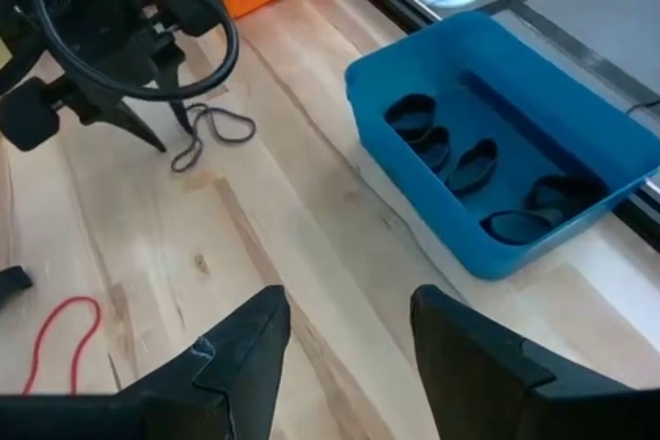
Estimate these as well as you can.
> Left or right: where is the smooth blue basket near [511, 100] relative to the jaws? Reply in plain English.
With respect to the fingers, the smooth blue basket near [511, 100] is located on the right.
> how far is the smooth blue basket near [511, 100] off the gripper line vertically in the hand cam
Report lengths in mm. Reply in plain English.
To bring the jaws onto the smooth blue basket near [511, 100] vertically in the wrist view, the gripper should travel 35 millimetres up.
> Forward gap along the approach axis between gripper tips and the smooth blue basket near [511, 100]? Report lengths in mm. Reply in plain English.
Measured along the approach axis, the fingertips are short of the smooth blue basket near [511, 100] by 261 millimetres.
